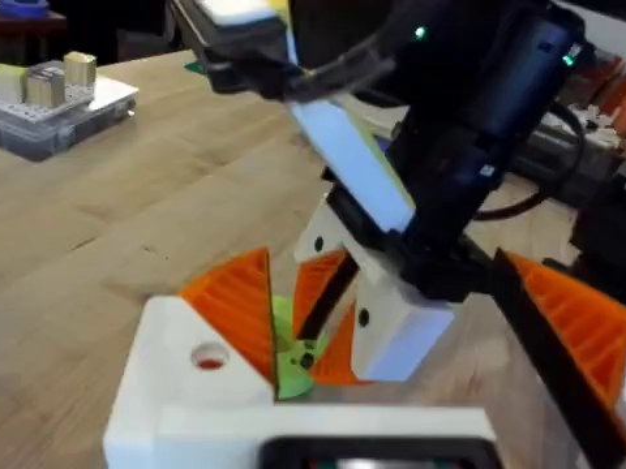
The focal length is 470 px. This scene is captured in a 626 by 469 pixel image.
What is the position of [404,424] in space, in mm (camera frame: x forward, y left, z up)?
(85, -16, -33)

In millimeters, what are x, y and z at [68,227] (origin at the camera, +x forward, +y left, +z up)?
(410, 220, 7)

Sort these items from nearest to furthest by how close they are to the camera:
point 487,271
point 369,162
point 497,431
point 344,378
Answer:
point 369,162
point 487,271
point 344,378
point 497,431

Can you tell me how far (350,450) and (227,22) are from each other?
12.8 cm

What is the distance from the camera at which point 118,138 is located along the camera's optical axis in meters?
0.565

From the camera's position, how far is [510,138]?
0.226 metres

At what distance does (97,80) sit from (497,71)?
0.554m

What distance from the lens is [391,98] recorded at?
0.207 metres

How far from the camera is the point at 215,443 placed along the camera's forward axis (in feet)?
0.276

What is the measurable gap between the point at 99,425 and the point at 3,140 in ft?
1.180

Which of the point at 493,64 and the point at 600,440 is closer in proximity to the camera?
the point at 600,440

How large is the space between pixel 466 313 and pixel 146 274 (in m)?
0.299

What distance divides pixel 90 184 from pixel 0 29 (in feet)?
4.266

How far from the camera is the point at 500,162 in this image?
23.3 centimetres

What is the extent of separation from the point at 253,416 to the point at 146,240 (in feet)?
1.207

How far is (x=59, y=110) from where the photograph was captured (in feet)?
1.628

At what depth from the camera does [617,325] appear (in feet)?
0.425

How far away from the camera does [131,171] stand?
20.20 inches

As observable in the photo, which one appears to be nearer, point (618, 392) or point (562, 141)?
point (618, 392)

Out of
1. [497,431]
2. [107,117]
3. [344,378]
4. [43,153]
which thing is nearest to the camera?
[344,378]

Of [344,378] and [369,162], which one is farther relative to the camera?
[344,378]

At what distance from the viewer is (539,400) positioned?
398 millimetres

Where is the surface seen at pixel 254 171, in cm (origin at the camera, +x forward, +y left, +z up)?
(59.1, 7.3, 7.9)
